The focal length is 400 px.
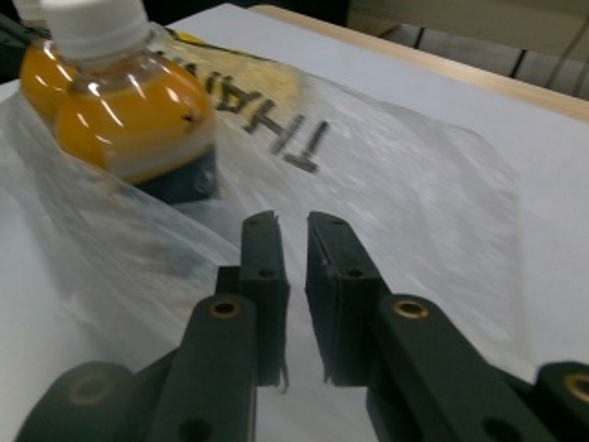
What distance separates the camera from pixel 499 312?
0.221 metres

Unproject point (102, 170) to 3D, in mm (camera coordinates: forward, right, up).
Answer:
(115, -58, 15)

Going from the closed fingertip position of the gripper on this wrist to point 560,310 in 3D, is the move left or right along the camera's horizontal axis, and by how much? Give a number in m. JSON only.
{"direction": "right", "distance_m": 0.139}

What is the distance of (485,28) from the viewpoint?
1.454 m

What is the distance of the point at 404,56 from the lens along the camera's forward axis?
459 mm

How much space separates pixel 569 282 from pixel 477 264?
0.150ft

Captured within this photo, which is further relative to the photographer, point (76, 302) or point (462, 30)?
point (462, 30)

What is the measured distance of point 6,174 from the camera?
0.333 m

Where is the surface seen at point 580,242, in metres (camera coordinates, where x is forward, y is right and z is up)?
(0.251, 0.168, -0.012)

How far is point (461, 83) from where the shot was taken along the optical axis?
38.6 cm

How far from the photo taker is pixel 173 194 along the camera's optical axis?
138mm

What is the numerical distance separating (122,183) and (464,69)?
1.376ft

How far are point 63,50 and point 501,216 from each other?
0.845ft

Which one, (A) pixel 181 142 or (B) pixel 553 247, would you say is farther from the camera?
(B) pixel 553 247

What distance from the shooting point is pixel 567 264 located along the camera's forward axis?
24.1 cm

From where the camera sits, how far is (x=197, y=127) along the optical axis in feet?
0.455

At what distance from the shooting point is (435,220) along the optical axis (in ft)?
0.867

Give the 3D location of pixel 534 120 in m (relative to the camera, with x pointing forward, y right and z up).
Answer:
(0.338, 0.191, 0.080)

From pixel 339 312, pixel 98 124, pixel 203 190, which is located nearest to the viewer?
pixel 339 312

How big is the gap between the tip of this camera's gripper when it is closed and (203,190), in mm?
58

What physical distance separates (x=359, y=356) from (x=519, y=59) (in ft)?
6.093

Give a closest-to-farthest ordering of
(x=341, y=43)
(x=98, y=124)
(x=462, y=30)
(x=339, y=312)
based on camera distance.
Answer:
(x=339, y=312), (x=98, y=124), (x=341, y=43), (x=462, y=30)

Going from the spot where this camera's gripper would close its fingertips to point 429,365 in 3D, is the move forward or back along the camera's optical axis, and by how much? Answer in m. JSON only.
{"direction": "back", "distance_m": 0.056}

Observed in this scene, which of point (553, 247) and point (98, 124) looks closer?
point (98, 124)

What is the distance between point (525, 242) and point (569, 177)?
0.243 ft

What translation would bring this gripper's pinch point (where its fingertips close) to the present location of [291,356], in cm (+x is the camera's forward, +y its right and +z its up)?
(9.3, 0.0, -6.3)

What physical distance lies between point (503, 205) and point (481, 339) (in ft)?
0.340
